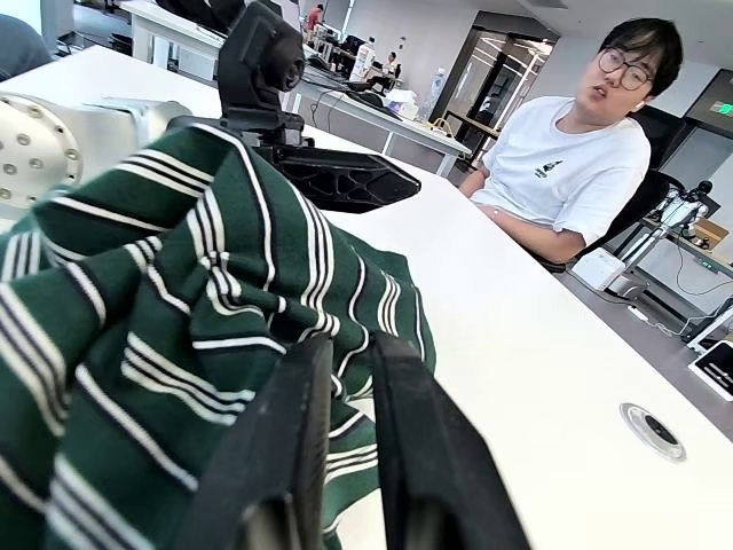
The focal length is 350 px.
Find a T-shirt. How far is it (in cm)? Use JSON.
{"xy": [558, 180], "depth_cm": 92.6}
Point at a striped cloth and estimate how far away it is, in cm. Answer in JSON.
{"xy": [162, 283], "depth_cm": 9.4}
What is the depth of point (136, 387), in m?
0.089
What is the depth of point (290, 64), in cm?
18.9
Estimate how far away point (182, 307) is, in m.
0.094
